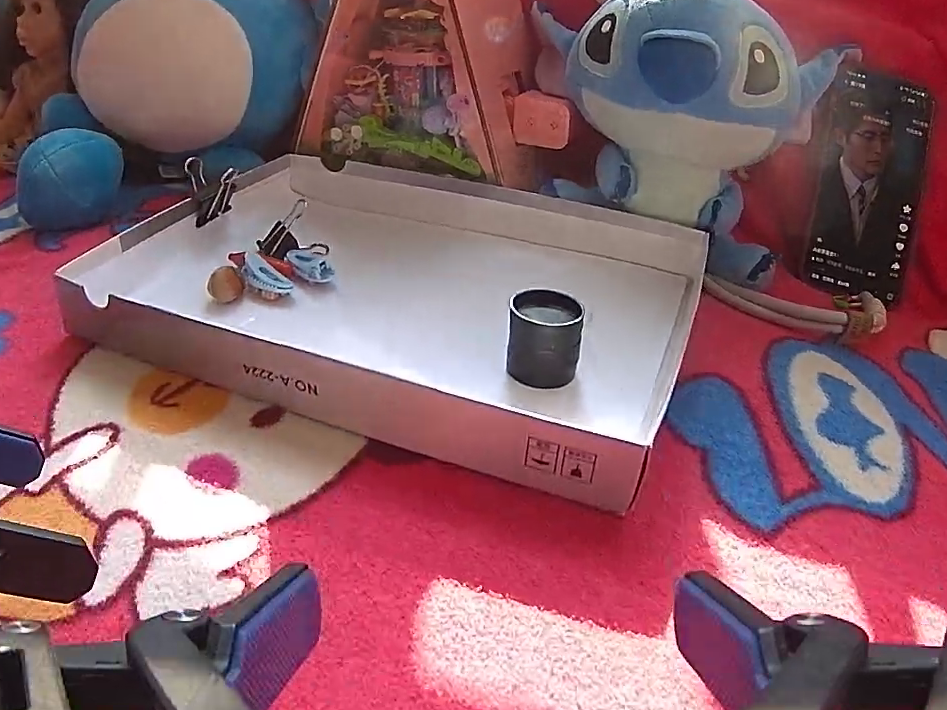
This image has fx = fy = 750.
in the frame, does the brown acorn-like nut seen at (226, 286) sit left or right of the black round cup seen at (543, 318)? Left
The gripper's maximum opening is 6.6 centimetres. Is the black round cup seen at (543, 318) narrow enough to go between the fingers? Yes
